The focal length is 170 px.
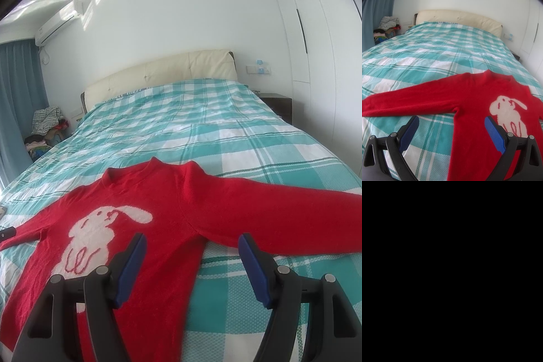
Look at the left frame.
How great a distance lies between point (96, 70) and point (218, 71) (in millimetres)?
1398

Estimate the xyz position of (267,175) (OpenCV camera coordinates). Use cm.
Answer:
(15.0, -1.2, 27.2)

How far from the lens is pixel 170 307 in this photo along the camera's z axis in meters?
0.139

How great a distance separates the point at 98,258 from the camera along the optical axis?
0.215 meters

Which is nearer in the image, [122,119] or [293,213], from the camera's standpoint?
[293,213]

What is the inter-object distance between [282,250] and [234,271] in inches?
2.47

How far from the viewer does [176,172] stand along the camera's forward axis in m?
0.344

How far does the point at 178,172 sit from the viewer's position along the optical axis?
339 mm

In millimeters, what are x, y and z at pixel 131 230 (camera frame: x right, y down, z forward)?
(-79, 77, 252)

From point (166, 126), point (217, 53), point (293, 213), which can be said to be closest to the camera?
point (293, 213)

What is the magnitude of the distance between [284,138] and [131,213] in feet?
1.275

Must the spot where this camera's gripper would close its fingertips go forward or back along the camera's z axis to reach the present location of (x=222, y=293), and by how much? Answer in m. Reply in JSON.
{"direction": "forward", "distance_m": 0.022}

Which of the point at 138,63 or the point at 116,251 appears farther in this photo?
the point at 138,63

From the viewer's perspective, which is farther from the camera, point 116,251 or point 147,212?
point 147,212

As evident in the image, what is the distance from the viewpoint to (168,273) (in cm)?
17.8

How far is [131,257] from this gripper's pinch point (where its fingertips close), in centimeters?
5.4

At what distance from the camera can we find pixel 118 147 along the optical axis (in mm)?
645

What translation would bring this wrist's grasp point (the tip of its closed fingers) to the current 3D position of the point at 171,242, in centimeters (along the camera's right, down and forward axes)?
(-2.2, 3.5, 8.6)

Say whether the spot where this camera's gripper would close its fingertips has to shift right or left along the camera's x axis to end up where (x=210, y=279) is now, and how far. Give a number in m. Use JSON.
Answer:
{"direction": "right", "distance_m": 0.023}

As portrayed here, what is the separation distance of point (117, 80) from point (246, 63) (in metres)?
1.315

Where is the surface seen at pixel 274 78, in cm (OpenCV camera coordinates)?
(94.5, -109.2, 136.2)

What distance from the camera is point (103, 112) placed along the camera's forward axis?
4.666 feet

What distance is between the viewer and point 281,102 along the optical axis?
3.866ft

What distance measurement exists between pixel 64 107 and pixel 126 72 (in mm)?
1141

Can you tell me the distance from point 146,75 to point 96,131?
732 mm

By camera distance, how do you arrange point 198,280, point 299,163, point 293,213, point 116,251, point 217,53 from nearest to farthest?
point 198,280
point 293,213
point 116,251
point 299,163
point 217,53

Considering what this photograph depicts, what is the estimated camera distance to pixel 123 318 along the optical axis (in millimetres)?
134
